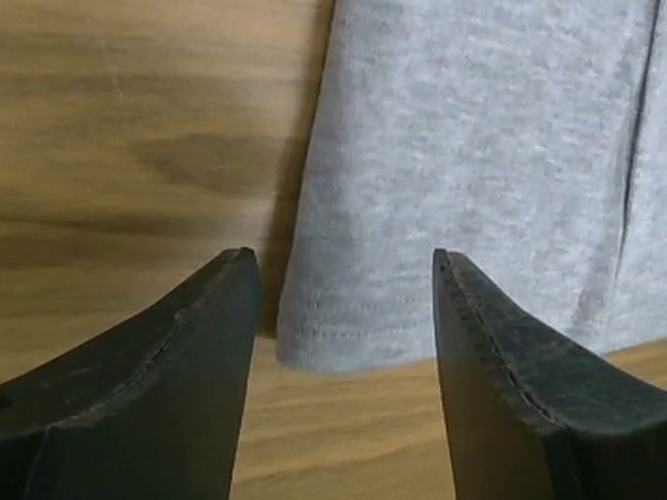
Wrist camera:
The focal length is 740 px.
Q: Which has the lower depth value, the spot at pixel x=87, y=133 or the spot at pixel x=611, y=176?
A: spot at pixel x=87, y=133
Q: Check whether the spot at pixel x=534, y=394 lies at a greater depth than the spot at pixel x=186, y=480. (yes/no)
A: no
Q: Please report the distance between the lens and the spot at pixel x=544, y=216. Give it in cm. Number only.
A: 21.6
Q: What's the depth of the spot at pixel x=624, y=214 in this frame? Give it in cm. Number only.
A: 22.9
